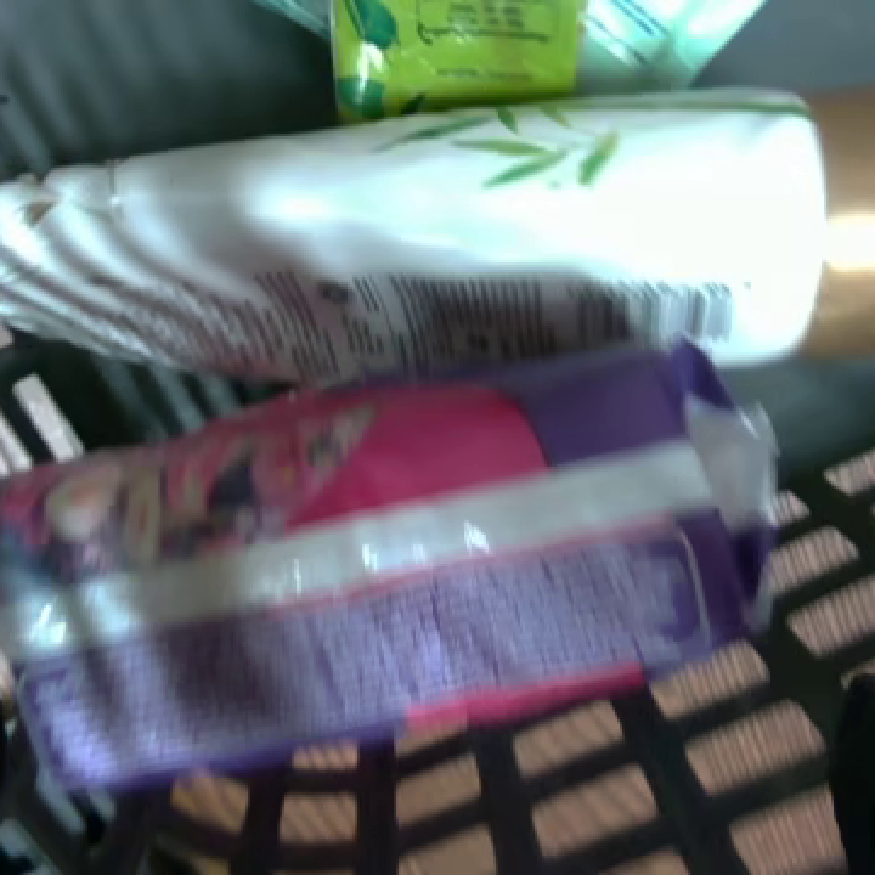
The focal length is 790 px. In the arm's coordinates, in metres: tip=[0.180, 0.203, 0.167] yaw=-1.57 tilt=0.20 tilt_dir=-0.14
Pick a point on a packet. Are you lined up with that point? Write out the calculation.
Packet: pixel (397, 557)
Where the gripper would land: (393, 633)
Offset right in the image: about 0.000 m
Offset up in the image: about 0.012 m
Image right, in the arm's axes = (cos(yaw), sin(yaw)) = (cos(-1.57), sin(-1.57)) = (0.001, -1.000)
Image up, in the arm's axes = (-sin(yaw), cos(yaw)) = (1.000, 0.001)
Move = offset right * image right + offset up * image up = 0.000 * (0.001, -1.000) + 0.012 * (1.000, 0.001) = (0.012, 0.000) m
New position = tip + move = (0.180, 0.203) + (0.012, 0.000) = (0.192, 0.203) m
Length of the move = sqrt(0.012^2 + 0.000^2) = 0.012 m
Lined up (within 0.02 m)? 0.012 < 0.02, so yes
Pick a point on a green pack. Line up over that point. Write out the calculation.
Green pack: pixel (431, 52)
Where the gripper would land: (393, 633)
Offset right in the image: about 0.007 m
Offset up in the image: about 0.092 m
Image right, in the arm's axes = (cos(yaw), sin(yaw)) = (cos(-1.57), sin(-1.57)) = (0.001, -1.000)
Image up, in the arm's axes = (-sin(yaw), cos(yaw)) = (1.000, 0.001)
Move = offset right * image right + offset up * image up = 0.007 * (0.001, -1.000) + 0.092 * (1.000, 0.001) = (0.092, -0.007) m
New position = tip + move = (0.180, 0.203) + (0.092, -0.007) = (0.272, 0.196) m
Length of the move = sqrt(0.092^2 + (-0.007)^2) = 0.092 m
Lined up already (within 0.02 m)? 0.092 >= 0.02, so no
